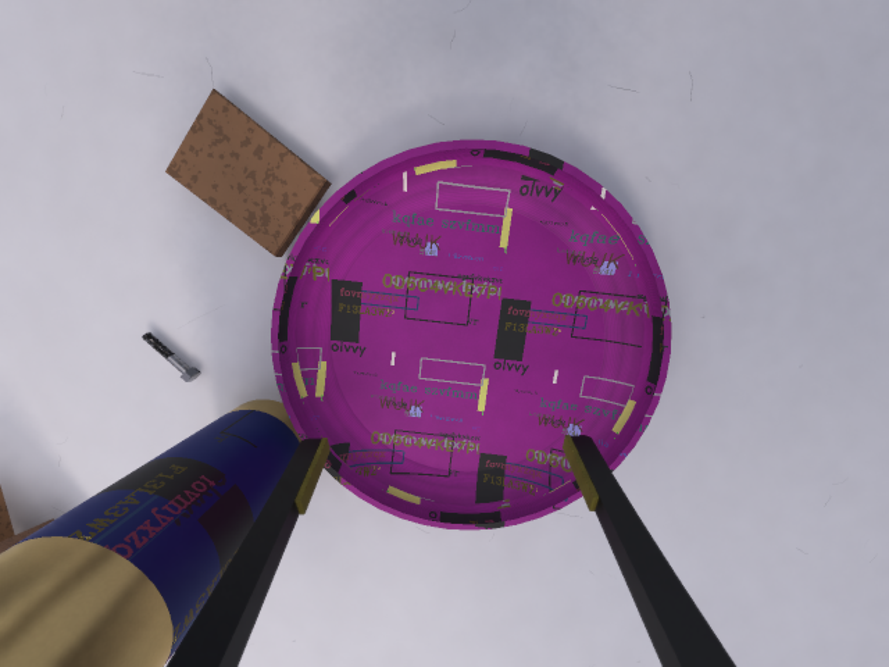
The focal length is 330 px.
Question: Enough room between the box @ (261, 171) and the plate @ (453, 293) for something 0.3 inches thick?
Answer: Yes.

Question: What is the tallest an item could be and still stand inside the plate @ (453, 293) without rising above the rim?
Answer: About 0.7 inches.

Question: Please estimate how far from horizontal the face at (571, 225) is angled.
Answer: About 25°.

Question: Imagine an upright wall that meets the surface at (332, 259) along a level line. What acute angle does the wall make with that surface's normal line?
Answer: About 28°.

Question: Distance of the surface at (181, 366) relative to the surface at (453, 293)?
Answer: About 6.3 inches.

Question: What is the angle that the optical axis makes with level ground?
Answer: About 79°.

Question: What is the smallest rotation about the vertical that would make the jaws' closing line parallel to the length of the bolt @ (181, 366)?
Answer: About 47°.

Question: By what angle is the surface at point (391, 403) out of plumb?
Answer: About 90°.

